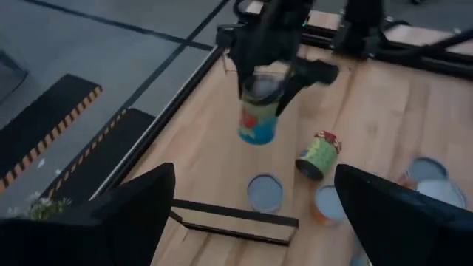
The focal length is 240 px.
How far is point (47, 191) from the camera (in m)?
1.540
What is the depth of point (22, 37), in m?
2.572
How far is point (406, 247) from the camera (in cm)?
6.9
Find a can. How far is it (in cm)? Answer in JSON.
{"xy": [314, 162], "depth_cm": 46.8}
